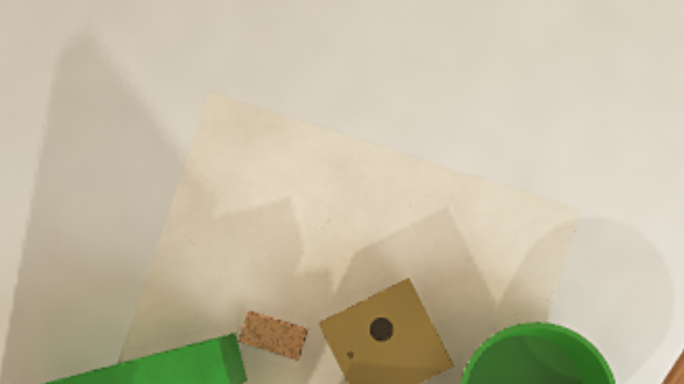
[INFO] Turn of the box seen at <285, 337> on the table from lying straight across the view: 17°
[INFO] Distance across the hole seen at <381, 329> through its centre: 2 cm
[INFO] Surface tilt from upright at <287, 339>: 89°
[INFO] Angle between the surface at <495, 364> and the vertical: 89°
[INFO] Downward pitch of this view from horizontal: 83°
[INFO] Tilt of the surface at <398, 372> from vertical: 90°
